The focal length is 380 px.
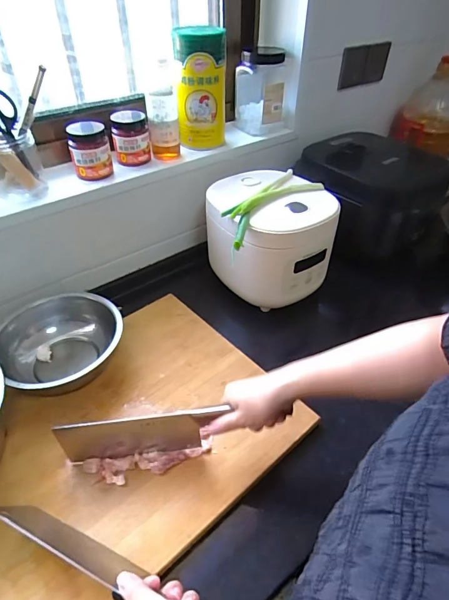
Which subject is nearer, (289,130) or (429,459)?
(429,459)

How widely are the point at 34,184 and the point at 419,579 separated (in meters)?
0.714

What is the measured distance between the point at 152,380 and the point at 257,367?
17.6 cm

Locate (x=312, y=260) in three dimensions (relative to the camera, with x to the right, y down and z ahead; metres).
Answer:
(0.159, -0.071, 0.692)

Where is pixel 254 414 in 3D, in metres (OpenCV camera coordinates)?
(0.036, 0.136, 0.454)

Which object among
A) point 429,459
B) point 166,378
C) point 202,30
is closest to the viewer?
point 429,459

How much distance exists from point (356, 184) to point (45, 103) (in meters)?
1.711

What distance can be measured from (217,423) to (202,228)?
517 mm

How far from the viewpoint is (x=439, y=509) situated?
18.8 centimetres

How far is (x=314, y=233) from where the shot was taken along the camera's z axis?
0.650 metres

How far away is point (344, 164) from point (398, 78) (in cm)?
35.0

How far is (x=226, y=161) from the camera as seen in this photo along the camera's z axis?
31.72 inches

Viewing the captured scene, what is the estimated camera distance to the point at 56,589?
1.349 feet

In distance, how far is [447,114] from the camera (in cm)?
105.4

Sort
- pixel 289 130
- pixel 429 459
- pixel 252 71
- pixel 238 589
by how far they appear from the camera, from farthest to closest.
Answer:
pixel 289 130 > pixel 252 71 > pixel 238 589 > pixel 429 459

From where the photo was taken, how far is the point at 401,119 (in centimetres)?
111.2

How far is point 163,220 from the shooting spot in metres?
0.801

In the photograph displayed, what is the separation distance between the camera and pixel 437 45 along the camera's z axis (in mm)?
1077

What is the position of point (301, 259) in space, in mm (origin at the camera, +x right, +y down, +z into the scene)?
(135, -71, 671)

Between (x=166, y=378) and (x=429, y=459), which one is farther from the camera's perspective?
(x=166, y=378)

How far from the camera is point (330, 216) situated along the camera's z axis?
0.657m

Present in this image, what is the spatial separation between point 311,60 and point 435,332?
0.701 m

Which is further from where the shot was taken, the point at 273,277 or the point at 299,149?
the point at 299,149
